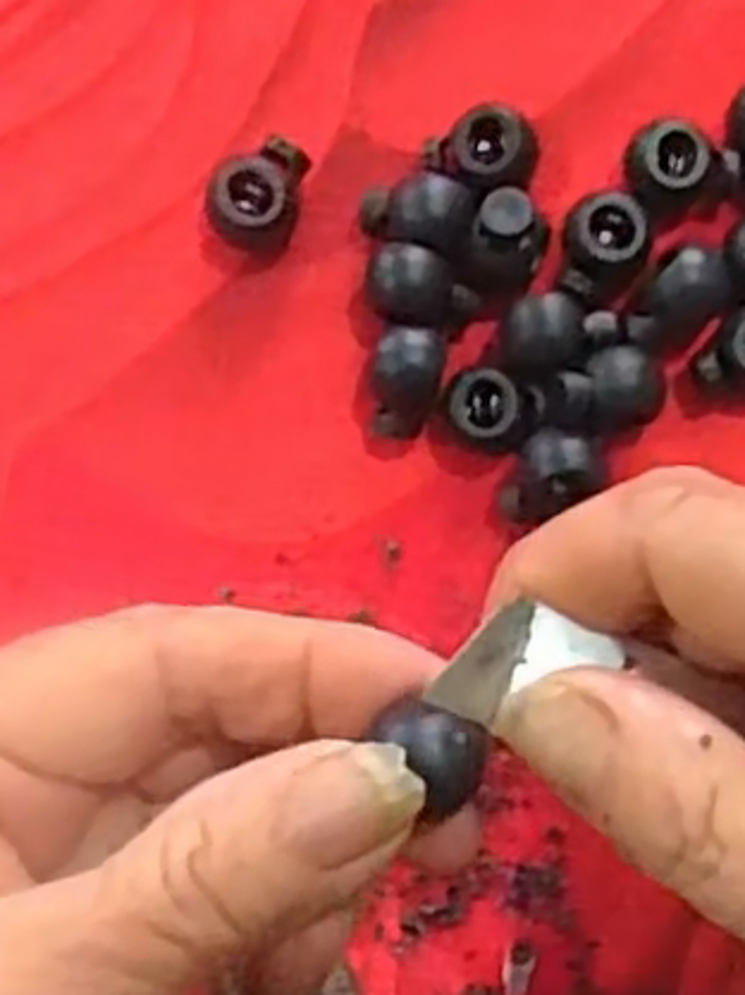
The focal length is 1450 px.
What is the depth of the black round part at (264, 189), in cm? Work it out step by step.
Edge pixels: (276, 135), (239, 249)
Real size ≈ 2.1 cm
Size in the image = √((276 - 239)² + (249 - 135)²) = 120 px
Depth = focal length × real size / size in the image = 1450 × 2.1 / 120 = 25.4 cm
